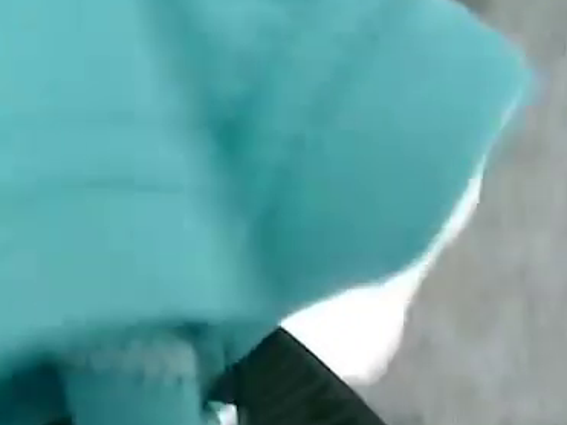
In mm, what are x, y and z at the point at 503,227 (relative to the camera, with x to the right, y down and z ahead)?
(71, 5, 238)

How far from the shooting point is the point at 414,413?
24.8 cm

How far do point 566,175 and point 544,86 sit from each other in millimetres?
30

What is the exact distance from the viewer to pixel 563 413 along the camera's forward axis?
261 mm

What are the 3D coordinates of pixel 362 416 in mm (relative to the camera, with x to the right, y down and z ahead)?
(11, 28, 100)

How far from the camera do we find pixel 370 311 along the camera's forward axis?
0.227 meters

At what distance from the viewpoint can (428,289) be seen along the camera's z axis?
9.33 inches

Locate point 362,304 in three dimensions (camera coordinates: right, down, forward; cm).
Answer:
(2.5, 2.9, 22.5)

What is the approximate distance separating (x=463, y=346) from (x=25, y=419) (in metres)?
0.181

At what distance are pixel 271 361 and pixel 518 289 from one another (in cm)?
15.5

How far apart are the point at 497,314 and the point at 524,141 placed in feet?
0.192

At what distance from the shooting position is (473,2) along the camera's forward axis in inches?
8.49

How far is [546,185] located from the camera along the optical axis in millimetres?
237

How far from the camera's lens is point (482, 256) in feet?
0.782

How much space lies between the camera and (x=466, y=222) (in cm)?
23.4

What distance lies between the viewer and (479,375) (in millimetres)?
250
